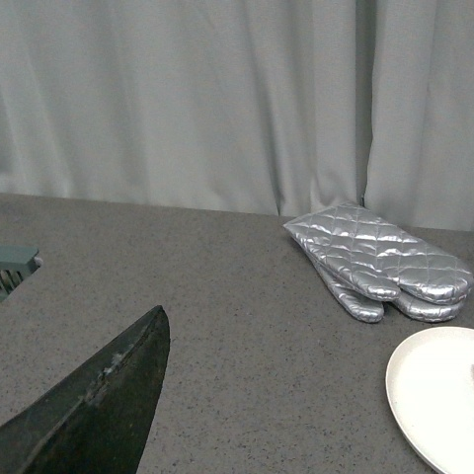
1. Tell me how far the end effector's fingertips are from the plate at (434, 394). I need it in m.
0.370 m
